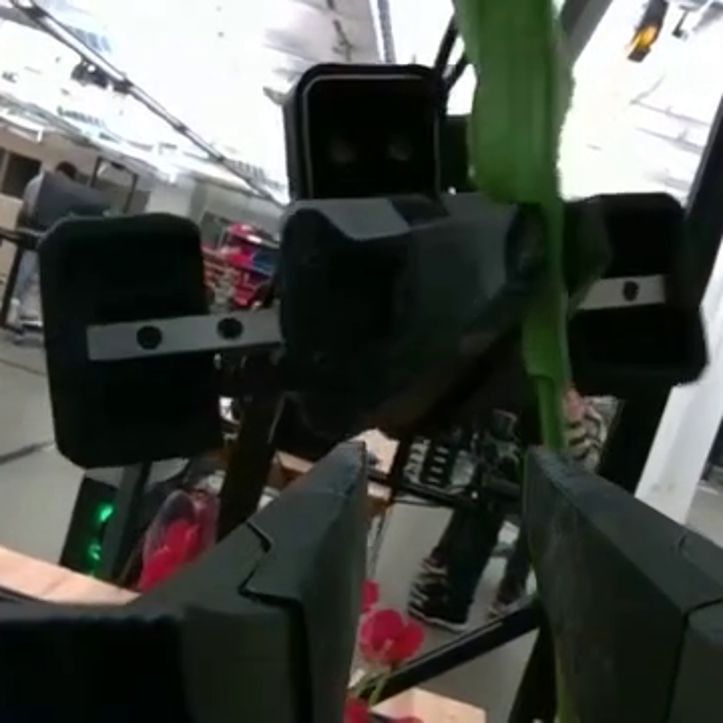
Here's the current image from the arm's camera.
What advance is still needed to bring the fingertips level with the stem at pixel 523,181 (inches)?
0.8
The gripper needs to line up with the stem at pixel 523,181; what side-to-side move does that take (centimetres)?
right 1.2
